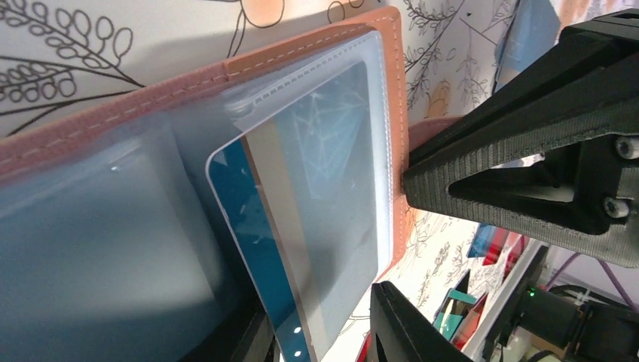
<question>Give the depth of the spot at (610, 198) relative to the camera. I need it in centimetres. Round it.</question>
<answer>10</answer>
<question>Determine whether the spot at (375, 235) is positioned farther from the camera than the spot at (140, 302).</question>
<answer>yes</answer>
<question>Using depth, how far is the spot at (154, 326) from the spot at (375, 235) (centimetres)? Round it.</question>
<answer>7</answer>
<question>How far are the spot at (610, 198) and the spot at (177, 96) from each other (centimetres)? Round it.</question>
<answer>13</answer>
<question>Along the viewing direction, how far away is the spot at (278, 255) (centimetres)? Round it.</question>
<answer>8</answer>
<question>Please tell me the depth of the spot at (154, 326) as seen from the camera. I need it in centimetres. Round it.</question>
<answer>7</answer>
